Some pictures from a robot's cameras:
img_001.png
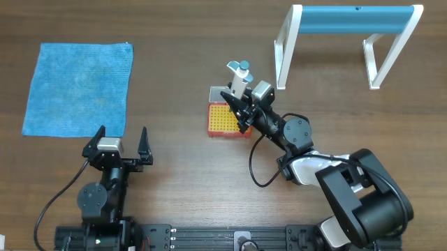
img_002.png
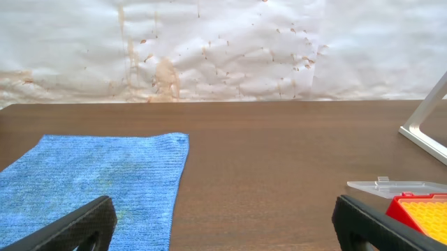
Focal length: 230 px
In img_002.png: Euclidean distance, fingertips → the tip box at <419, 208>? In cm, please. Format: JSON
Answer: {"estimate_cm": 25.7}
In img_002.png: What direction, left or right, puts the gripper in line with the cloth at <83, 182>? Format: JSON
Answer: {"estimate": "left"}
